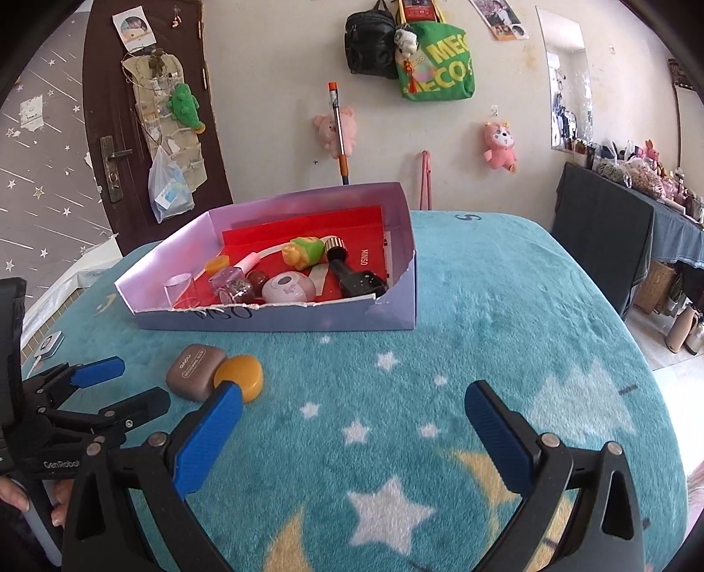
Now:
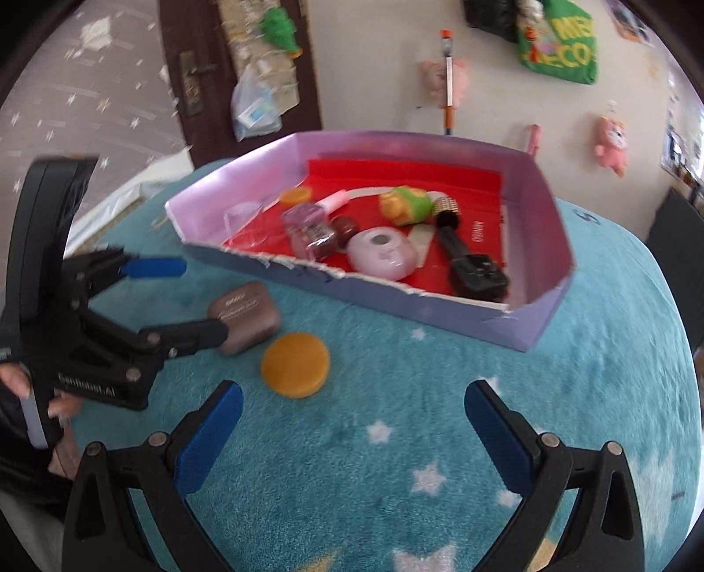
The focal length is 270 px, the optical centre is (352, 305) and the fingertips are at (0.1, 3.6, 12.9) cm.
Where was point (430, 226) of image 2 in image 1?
[325, 264]
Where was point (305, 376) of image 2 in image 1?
[246, 381]
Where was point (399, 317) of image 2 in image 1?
[309, 332]
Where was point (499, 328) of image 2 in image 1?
[382, 316]
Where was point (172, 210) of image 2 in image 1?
[120, 289]
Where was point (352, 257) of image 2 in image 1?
[266, 298]
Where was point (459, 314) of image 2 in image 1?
[348, 314]
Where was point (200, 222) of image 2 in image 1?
[146, 295]
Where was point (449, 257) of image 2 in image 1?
[338, 280]
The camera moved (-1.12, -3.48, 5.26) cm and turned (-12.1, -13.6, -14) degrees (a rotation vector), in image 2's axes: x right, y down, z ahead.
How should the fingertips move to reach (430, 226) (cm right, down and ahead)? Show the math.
Same point in image 1: (325, 264)
Lens distortion: too large to triangulate
Estimated depth ≈ 23.2 cm
Right of the camera ≈ 7.1 cm
Down from the camera ≈ -7.2 cm
Offset = (right, down, depth) − fingertips = (7.1, -7.2, 23.2) − (0.1, 3.6, 12.9) = (7.0, -10.8, 10.3) cm
Would closing now pinch that exact spot? no
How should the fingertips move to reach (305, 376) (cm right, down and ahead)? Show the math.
Same point in image 1: (246, 381)
Lens distortion: small
With the camera's turn undone = (246, 381) rotated by (12.1, 13.6, 14) degrees = (309, 302)
Disparity in y = 302 − 376 = -74 px
Pixels from centre = 302 − 305 = -3 px
Depth = (focal length × move down − pixels from centre × move ahead) ÷ disparity = (270 × (-3.48) − (-3) × 5.26) ÷ (-74) = (-939.6 − (-15.78)) ÷ (-74) = -923.82 ÷ (-74) = 12.5 cm
Right of the camera ≈ -2.3 cm
Down from the camera ≈ 3.4 cm
Offset = (right, down, depth) − fingertips = (-2.3, 3.4, 12.5) − (0.1, 3.6, 12.9) = (-2.4, -0.2, -0.4) cm
Would closing now pinch that exact spot? maybe
